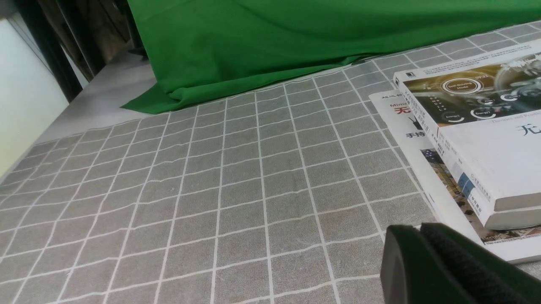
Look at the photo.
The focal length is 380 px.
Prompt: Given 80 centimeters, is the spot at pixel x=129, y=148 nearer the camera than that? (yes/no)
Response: Yes

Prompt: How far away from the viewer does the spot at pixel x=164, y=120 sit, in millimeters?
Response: Roughly 621 millimeters from the viewpoint.

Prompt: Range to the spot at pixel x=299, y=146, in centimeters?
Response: About 45.4 centimeters.

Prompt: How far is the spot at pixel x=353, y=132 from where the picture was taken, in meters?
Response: Close to 0.448 meters.

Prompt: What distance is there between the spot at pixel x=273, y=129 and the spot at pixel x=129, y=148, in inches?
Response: Around 8.7 inches, point to point.

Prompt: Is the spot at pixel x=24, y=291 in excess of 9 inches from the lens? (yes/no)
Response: Yes

